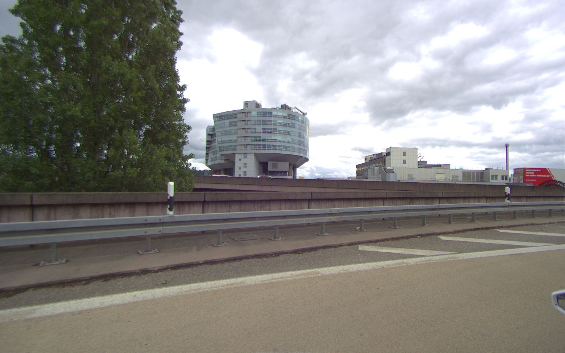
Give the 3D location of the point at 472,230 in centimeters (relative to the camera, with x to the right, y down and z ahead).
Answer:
(547, 146, 843)

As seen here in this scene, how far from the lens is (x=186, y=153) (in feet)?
48.0

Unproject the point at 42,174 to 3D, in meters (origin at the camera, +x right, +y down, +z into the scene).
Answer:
(-8.29, -0.13, 9.91)

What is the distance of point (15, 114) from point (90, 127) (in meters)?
2.31

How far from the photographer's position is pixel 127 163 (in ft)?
35.2

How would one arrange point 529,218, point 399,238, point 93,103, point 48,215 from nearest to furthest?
point 48,215 < point 399,238 < point 529,218 < point 93,103

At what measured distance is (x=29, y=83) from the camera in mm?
8959

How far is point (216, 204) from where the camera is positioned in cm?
683

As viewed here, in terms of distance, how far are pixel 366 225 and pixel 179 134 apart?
405 inches

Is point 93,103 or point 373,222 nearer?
point 373,222

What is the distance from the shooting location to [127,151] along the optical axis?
10.4 meters

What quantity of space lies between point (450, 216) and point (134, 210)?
10.6 m

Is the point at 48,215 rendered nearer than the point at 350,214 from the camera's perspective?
Yes

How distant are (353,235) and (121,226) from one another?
492cm

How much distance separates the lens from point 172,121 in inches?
513

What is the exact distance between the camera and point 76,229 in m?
4.35

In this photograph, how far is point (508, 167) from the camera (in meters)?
37.0

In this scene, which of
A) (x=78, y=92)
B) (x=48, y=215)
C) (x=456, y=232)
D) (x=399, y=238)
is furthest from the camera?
(x=78, y=92)

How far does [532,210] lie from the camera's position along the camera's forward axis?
45.5 feet

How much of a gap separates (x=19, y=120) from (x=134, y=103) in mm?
3648

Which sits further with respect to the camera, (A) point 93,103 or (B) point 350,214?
(A) point 93,103

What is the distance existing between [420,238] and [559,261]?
8.19 ft

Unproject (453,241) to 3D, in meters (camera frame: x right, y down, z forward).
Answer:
(4.07, 1.45, 7.00)
